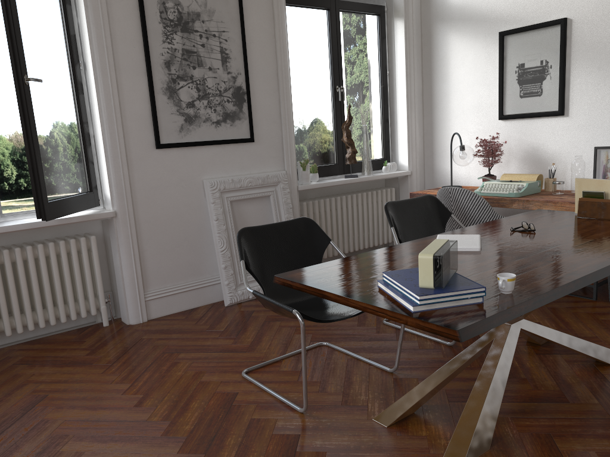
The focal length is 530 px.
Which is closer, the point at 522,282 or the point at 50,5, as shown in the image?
the point at 522,282

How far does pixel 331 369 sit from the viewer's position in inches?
123

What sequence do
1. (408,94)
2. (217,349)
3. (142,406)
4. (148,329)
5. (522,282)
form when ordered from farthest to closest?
1. (408,94)
2. (148,329)
3. (217,349)
4. (142,406)
5. (522,282)

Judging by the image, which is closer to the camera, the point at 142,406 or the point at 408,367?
the point at 142,406

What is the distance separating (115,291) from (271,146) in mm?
1824

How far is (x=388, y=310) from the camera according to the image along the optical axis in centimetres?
183

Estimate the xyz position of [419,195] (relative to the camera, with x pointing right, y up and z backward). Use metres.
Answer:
(1.10, 0.43, -5.11)

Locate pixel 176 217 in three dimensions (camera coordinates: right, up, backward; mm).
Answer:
(-1037, 182, -4267)

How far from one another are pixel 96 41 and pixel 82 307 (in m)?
1.95

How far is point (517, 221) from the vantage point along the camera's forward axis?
330 cm

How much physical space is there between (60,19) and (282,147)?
1.99 m

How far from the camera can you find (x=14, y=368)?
345 centimetres

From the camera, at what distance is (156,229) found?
164 inches

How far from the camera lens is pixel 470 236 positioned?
284 centimetres

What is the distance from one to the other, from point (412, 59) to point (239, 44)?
2.12m

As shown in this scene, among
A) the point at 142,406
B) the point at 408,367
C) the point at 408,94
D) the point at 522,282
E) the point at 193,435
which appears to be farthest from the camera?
the point at 408,94

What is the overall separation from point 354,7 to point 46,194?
12.0 feet

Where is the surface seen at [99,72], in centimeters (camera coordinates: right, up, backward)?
(-147, 119, -377)

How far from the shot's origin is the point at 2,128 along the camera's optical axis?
6.35 m

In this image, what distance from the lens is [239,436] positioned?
8.12ft

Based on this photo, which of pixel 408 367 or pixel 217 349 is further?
pixel 217 349

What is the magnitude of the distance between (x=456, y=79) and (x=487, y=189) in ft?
4.92

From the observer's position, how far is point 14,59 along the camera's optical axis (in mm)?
3210
